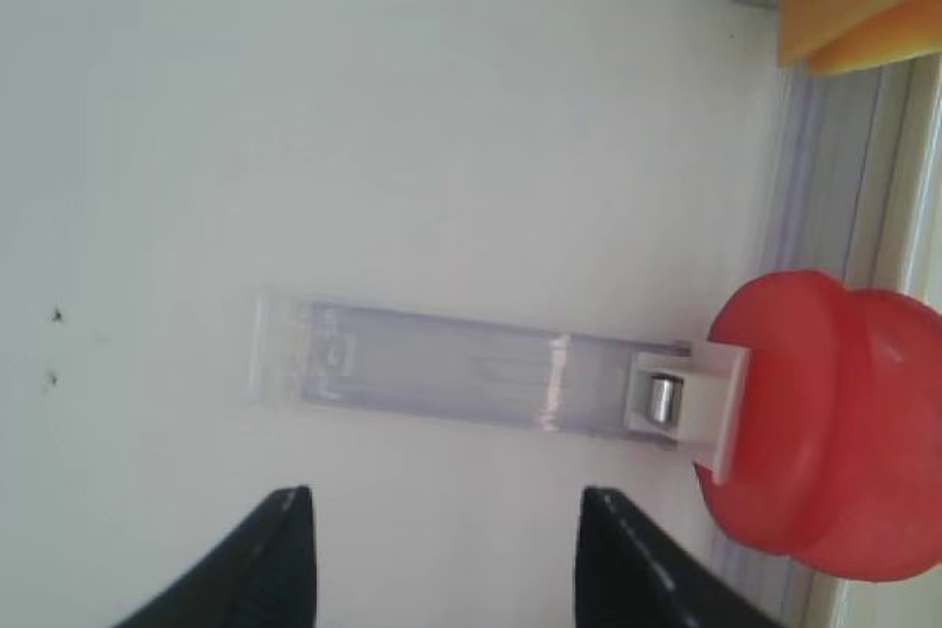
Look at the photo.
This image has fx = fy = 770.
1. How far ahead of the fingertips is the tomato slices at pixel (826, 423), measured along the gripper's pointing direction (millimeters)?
61 millimeters
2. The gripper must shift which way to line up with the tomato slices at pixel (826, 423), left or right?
Right
